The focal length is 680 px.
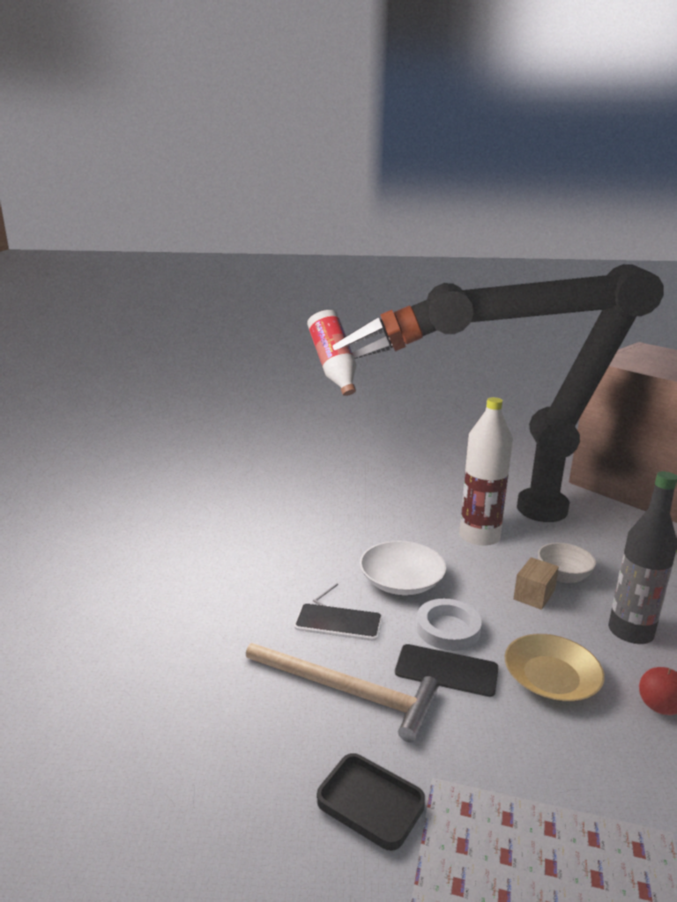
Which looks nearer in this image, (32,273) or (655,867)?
(655,867)

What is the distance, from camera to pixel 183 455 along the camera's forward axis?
71.90 inches

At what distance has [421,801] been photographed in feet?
2.786

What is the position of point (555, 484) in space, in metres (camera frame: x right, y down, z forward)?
(0.484, 0.074, 1.507)

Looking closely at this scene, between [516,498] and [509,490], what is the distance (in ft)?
0.136

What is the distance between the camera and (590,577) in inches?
52.25

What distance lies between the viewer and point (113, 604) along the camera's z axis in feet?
4.036

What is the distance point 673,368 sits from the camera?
1530mm

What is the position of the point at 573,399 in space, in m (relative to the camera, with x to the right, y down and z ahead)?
(0.495, -0.109, 1.424)

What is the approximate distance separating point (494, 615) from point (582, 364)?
0.559 metres

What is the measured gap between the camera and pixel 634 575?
1108 millimetres

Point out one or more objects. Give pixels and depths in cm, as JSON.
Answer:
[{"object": "bottle", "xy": [646, 567], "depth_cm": 109.0}, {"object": "hammer", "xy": [356, 687], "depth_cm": 101.9}]

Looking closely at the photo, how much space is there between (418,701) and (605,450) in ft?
2.909

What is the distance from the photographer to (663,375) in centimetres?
148.0

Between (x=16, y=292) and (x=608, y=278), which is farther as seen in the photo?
(x=16, y=292)

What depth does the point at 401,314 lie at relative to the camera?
138.6 centimetres

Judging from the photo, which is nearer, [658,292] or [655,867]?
[655,867]

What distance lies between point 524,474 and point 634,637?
655 mm
